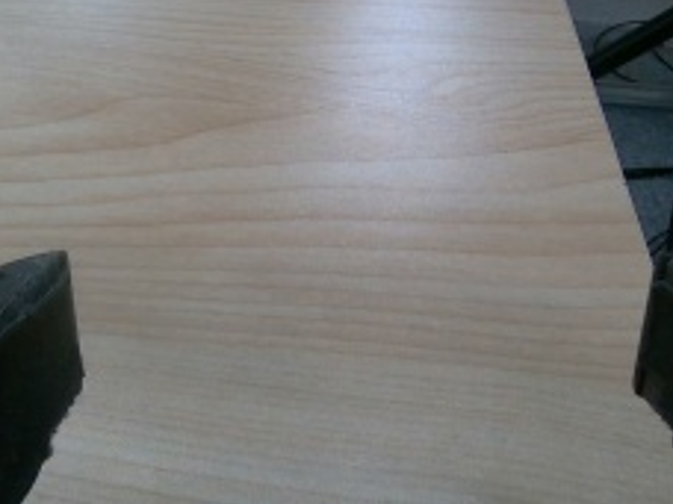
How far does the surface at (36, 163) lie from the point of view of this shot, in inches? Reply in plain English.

I'd say 6.7 in.

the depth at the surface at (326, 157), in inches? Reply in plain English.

Roughly 7.1 in.

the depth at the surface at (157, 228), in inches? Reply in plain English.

The depth is 6.2 in.

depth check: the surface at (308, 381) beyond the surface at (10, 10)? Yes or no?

no

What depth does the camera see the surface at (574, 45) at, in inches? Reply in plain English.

Depth: 9.1 in.

